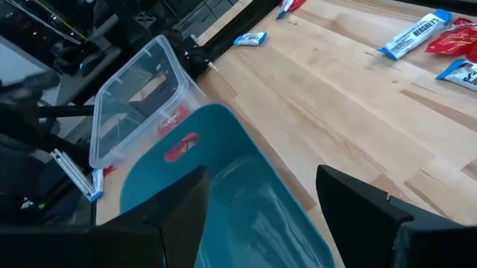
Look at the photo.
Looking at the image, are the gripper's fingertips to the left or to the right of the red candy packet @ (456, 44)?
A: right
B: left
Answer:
B
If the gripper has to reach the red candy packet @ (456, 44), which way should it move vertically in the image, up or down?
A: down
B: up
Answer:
B
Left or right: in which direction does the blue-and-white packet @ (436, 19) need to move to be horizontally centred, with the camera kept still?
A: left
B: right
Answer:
A
